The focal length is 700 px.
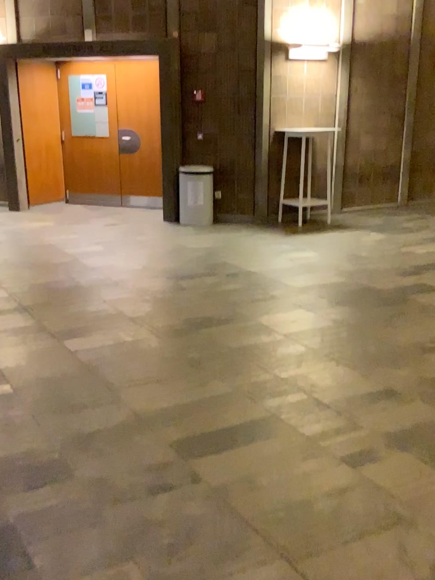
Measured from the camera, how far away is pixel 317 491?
109 inches

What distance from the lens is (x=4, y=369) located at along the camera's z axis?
13.2 feet

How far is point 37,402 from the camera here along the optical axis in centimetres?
359

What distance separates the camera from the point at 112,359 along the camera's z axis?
4180mm

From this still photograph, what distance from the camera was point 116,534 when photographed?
8.15ft

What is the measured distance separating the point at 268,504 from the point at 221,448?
0.49 meters

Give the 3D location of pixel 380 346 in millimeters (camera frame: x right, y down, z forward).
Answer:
(1025, 355, 4394)

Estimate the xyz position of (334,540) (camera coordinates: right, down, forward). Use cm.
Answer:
(41, 89, 245)

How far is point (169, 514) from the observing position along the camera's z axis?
2607 millimetres

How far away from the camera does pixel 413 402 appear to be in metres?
3.59

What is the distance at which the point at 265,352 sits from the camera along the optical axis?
14.1ft

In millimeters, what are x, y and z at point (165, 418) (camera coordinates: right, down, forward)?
(-254, 633, 3415)

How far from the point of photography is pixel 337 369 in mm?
4036
